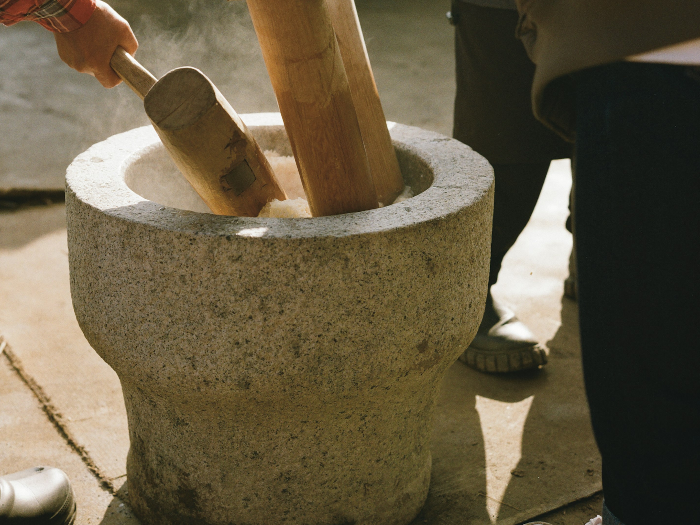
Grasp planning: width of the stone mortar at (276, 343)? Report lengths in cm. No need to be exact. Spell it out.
fifty-five centimetres

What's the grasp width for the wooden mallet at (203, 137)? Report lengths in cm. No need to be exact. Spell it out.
ten centimetres

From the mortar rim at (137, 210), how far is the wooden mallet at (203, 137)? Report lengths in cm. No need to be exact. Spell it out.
twelve centimetres

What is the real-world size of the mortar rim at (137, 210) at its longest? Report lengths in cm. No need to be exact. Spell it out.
fifty-three centimetres

